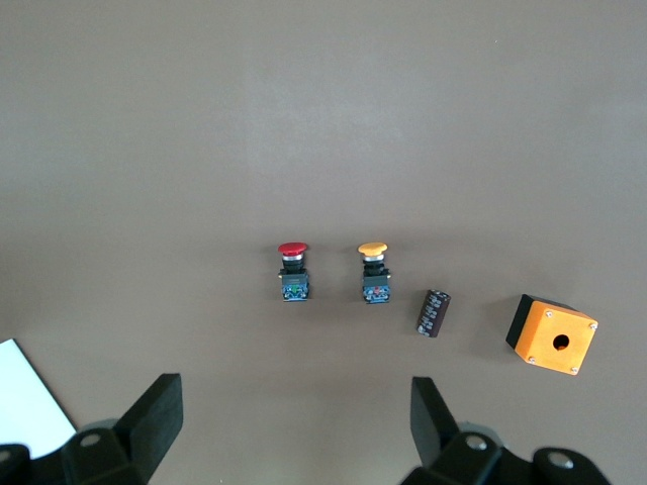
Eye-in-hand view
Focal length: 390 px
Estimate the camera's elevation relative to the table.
540mm.
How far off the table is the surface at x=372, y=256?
28mm.
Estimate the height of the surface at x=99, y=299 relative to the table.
0mm.
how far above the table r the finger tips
391mm.
